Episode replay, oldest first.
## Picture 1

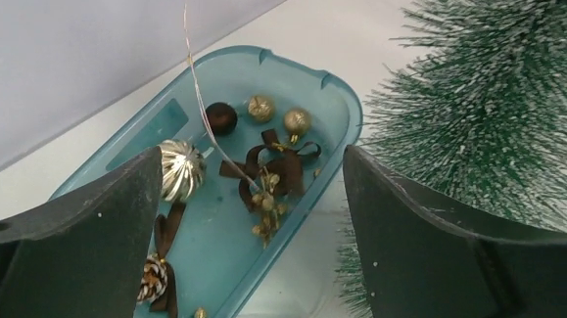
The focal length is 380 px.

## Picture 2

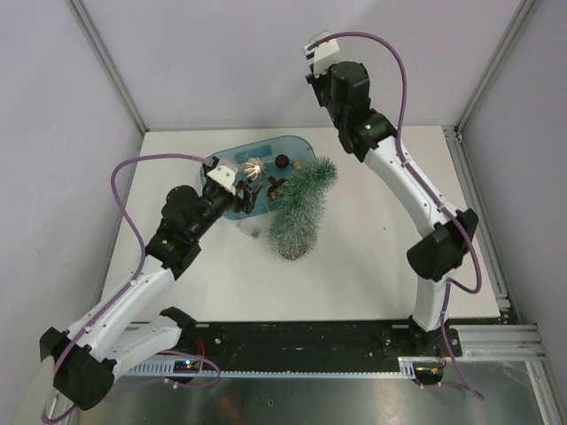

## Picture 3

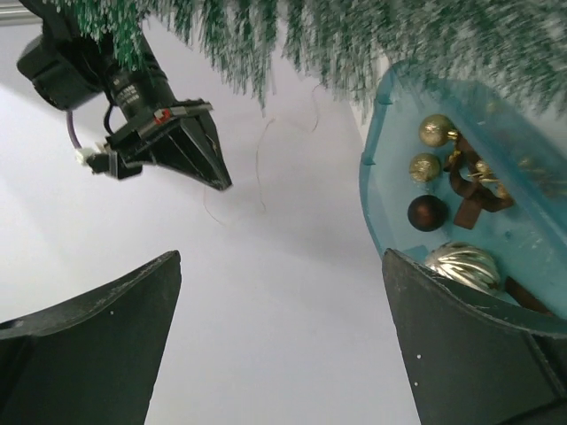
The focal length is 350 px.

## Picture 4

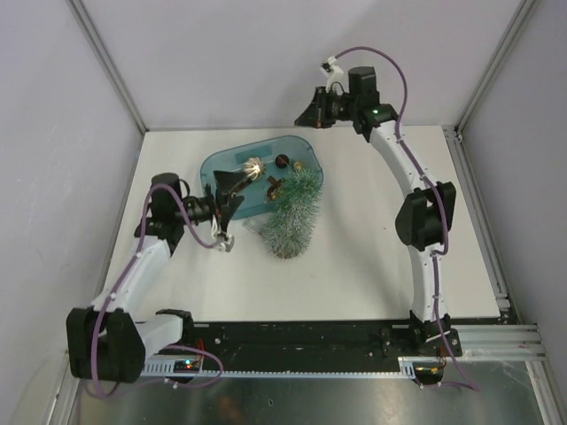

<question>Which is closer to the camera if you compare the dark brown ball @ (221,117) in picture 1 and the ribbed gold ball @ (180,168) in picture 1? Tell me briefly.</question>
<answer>The ribbed gold ball is closer.</answer>
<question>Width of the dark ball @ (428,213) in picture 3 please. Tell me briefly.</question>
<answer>Best guess: 4.7 cm.</answer>
